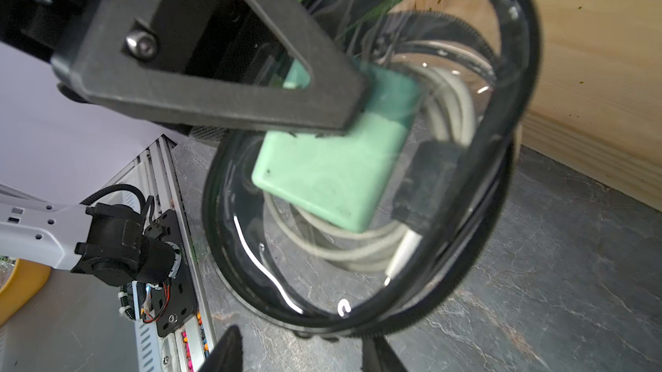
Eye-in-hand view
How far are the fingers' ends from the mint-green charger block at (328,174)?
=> It measures 0.056 m.
